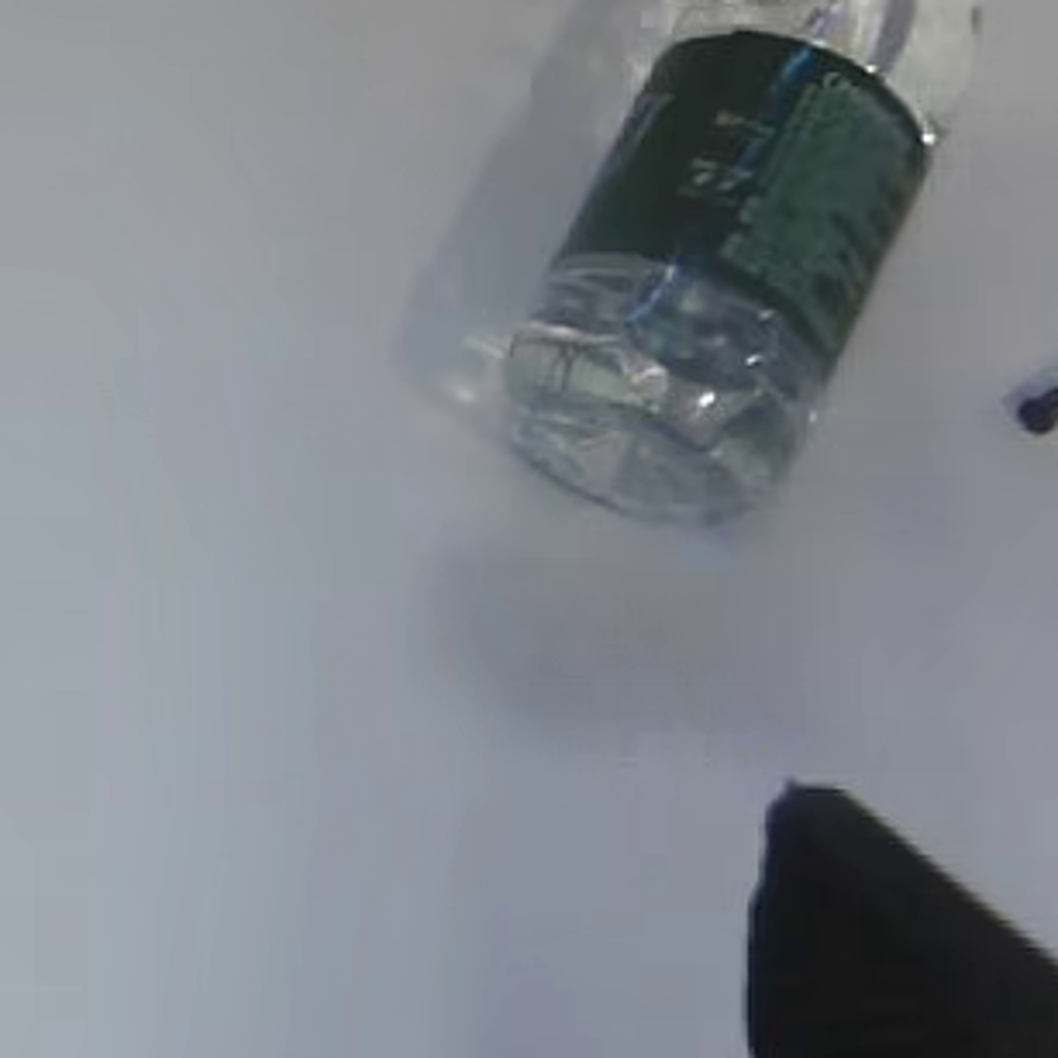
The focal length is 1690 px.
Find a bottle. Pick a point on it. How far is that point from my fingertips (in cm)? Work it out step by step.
Where the fingertips would meet: at (343, 914), depth ≈ 12.0 cm
Bottle: at (704, 291), depth ≈ 31.1 cm
Ahead = object depth − fingertip depth = 31.1 − 12.0 = 19.1 cm
Right of the fingertips ≈ 7.0 cm
Down from the fingertips ≈ -6.4 cm
Total distance = √(ahead² + right² + down²) = √(19.1² + 7.0² + (-6.4)²) = 21.3 cm
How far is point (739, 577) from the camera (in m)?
0.358
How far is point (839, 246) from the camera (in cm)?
31.9
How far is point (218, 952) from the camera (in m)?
0.330
